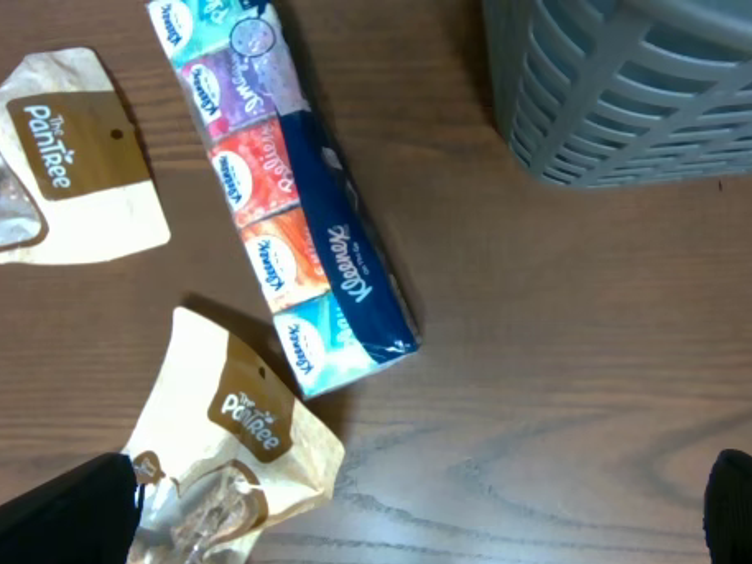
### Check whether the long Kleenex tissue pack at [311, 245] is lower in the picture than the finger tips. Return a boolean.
False

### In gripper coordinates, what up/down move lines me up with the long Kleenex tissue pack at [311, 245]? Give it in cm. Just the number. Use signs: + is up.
-3.6

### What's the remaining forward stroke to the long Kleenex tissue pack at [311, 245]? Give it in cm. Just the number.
21.6

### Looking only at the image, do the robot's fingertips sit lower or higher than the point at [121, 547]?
Higher

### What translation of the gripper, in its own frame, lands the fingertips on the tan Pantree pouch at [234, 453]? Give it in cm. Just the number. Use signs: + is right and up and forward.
(-9.7, -16.1, 18.5)

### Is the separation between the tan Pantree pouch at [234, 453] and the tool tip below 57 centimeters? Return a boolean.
True

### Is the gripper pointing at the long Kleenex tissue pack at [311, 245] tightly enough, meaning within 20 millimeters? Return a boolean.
False

